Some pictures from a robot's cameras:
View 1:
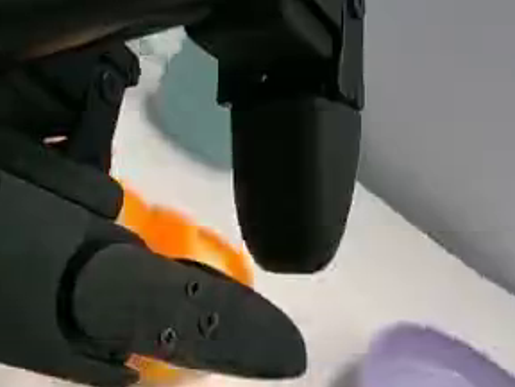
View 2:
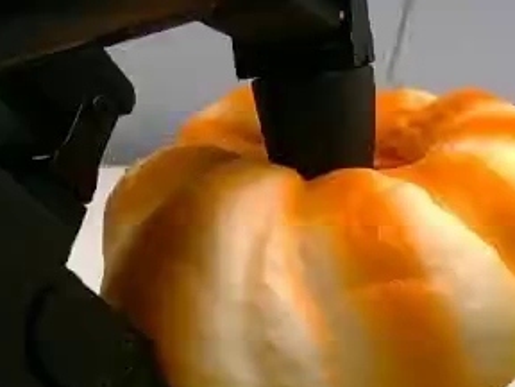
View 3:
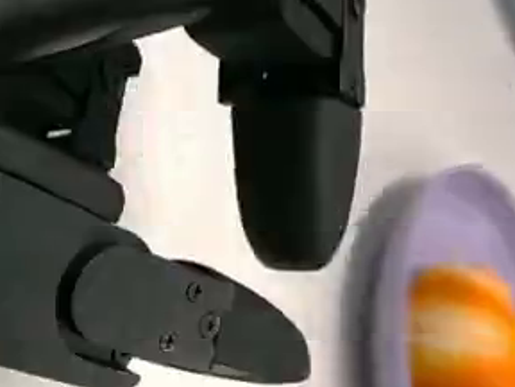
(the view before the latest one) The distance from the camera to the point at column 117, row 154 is 0.457 metres.
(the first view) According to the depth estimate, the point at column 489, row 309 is 0.495 metres from the camera.
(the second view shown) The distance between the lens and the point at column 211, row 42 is 0.427 metres.
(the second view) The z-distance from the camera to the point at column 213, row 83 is 0.440 metres.
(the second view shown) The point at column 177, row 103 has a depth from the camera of 0.445 metres.
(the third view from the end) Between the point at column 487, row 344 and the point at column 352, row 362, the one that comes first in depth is the point at column 352, row 362.
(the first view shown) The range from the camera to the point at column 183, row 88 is 0.388 metres.
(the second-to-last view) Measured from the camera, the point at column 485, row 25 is 0.444 metres away.
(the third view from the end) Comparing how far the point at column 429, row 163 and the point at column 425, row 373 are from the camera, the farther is the point at column 429, row 163.
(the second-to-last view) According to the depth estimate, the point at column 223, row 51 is 0.431 metres from the camera.
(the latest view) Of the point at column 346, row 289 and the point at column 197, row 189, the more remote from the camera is the point at column 346, row 289.
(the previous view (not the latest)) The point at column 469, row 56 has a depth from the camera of 0.453 metres.
